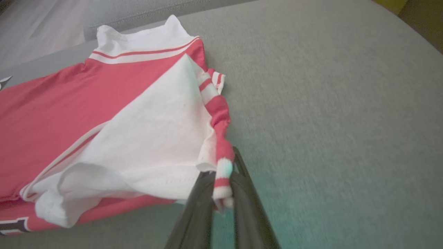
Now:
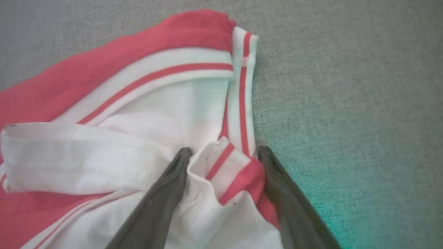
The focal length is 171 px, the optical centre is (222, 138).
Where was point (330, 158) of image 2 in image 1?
[283, 184]
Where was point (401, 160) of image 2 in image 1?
[330, 186]
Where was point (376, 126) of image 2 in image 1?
[311, 164]
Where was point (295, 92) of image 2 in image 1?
[260, 142]
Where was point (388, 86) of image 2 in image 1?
[318, 139]
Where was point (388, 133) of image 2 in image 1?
[319, 168]
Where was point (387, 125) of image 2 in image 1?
[318, 163]
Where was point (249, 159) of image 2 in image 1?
moved
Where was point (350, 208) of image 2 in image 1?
[298, 219]
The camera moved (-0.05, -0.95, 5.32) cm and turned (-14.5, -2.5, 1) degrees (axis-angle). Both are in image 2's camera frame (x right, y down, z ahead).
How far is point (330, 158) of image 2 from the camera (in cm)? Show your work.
In image 1: (283, 184)
Lens distortion: small
Without the rotation = (283, 184) rotated by (14.5, 2.5, -1) degrees = (290, 139)
Shift in x = 290 − 330 = -40 px
Pixels from centre = 290 − 222 = 68 px
Depth = (focal length × move right − pixels from centre × move ahead) / shift = (171 × (-0.05) − 68 × 5.32) / (-40) = (-8.55 − 361.76) / (-40) = -370.31 / (-40) = 9.3 cm
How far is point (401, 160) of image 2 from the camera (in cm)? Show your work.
In image 1: (330, 186)
Lens distortion: too large to triangulate
Depth ≈ 8.7 cm
